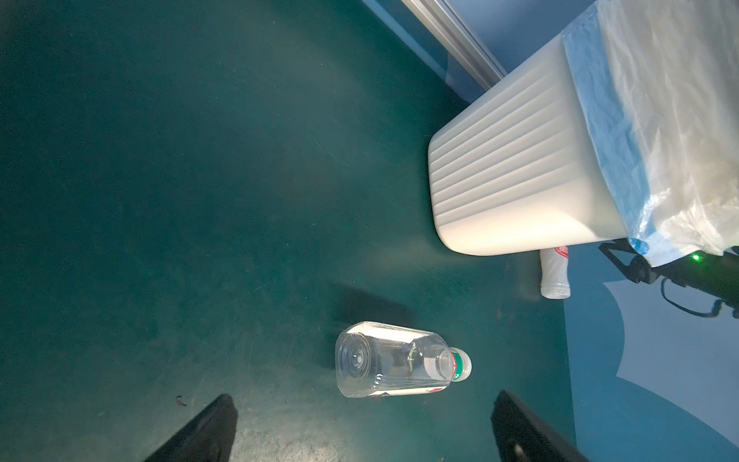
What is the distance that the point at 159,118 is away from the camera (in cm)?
21.6

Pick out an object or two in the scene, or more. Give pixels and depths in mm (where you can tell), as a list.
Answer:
- clear bottle [399, 360]
- cream ribbed bin [516, 168]: 301 mm
- white red-capped bottle [555, 275]: 610 mm

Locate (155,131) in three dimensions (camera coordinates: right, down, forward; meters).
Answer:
(-0.173, -0.092, 0.213)

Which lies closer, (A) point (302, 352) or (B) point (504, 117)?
(A) point (302, 352)

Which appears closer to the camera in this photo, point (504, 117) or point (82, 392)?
point (82, 392)

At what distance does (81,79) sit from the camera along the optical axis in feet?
0.627

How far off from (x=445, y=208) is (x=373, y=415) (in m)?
0.270

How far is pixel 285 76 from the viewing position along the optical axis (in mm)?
290

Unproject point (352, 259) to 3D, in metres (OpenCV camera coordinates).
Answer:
(-0.015, 0.010, 0.310)

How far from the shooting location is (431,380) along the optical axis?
0.271 meters

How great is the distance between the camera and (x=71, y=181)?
18.0cm

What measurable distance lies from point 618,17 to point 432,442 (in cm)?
46.2

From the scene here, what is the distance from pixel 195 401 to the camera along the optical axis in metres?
0.203

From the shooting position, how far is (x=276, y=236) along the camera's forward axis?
25.9 cm

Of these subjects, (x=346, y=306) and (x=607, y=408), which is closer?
(x=346, y=306)

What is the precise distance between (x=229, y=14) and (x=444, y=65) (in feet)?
1.164

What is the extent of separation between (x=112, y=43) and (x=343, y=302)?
28.7cm

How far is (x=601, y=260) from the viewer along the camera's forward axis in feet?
2.225
